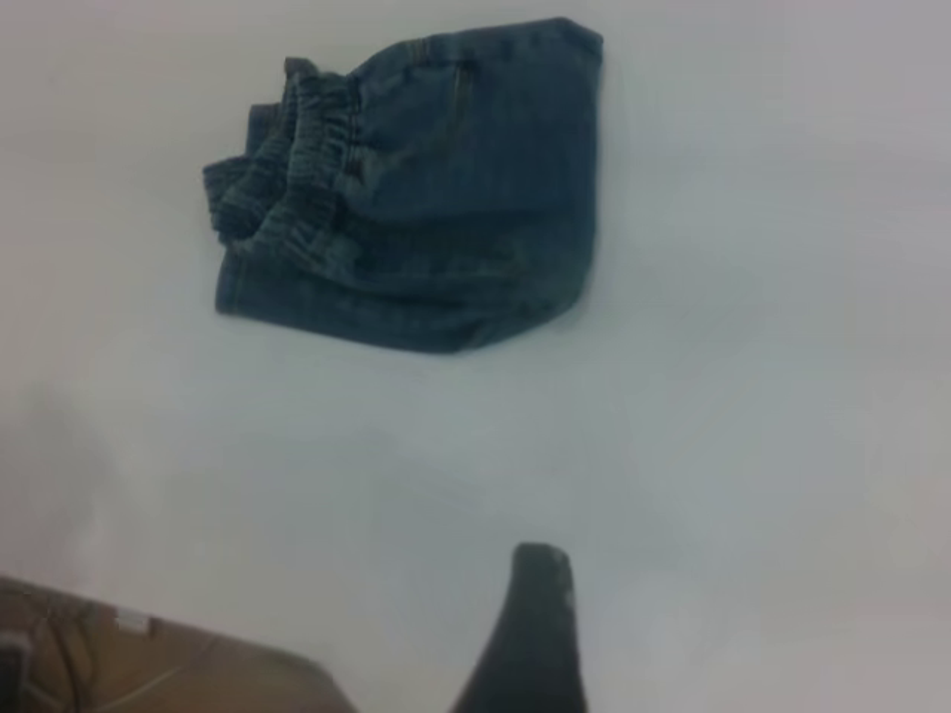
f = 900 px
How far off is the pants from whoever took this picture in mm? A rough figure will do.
~610 mm
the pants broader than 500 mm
no
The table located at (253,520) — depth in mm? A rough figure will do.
~601 mm
